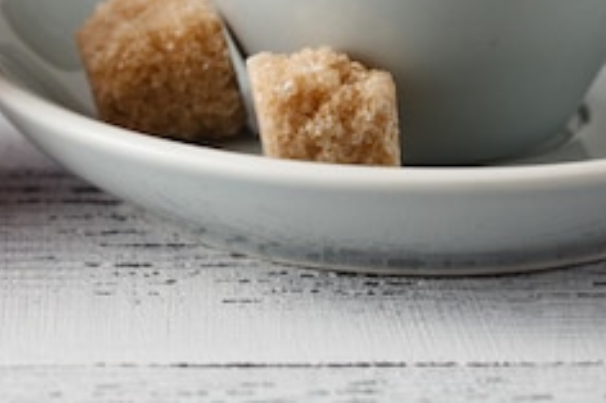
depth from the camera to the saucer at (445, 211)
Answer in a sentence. The distance from the camera to the saucer at (445, 211) is 0.454 m.
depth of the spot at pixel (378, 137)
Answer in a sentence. The distance from the camera to the spot at pixel (378, 137) is 0.469 m.
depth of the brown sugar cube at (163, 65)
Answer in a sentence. The distance from the camera to the brown sugar cube at (163, 65) is 0.495 m.
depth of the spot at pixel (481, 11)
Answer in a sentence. The distance from the camera to the spot at pixel (481, 11) is 0.481 m.
